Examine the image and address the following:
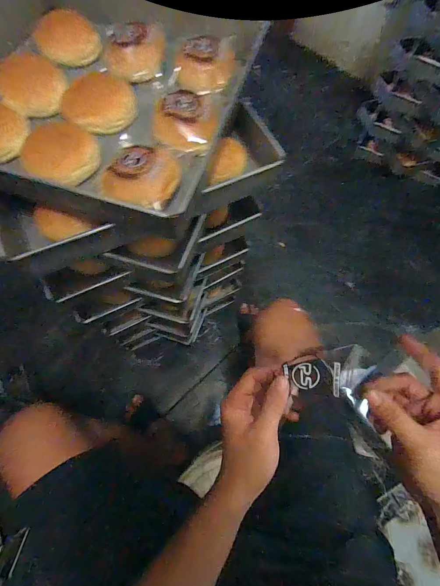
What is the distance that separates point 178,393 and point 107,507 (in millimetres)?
342

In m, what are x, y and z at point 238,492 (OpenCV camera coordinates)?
(0.019, 0.204, 0.280)

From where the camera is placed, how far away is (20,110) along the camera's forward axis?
40.1 centimetres

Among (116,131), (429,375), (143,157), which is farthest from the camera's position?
(116,131)

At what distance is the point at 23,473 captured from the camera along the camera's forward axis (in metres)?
0.578

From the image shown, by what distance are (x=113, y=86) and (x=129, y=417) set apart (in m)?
0.823

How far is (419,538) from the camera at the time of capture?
27.7cm

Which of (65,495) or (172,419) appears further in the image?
(172,419)

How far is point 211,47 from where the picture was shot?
0.426 m

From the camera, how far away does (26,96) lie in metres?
0.403

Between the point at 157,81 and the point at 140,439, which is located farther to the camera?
the point at 140,439

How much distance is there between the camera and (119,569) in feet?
2.254

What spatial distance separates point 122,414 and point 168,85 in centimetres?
82.8

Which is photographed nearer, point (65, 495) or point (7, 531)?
point (7, 531)

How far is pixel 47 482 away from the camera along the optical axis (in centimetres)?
65.7

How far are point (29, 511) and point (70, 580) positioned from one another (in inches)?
7.88

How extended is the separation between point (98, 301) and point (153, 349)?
0.930ft

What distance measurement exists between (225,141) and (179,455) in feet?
2.842

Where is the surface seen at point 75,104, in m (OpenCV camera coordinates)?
(-0.218, -0.285, 0.411)

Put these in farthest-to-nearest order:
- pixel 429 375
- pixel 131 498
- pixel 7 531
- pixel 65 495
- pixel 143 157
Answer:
pixel 131 498 → pixel 65 495 → pixel 7 531 → pixel 143 157 → pixel 429 375

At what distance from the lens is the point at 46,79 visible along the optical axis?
41.8 centimetres

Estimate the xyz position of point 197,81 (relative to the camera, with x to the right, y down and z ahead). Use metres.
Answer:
(-0.034, -0.328, 0.423)

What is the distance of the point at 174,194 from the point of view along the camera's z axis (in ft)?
1.164
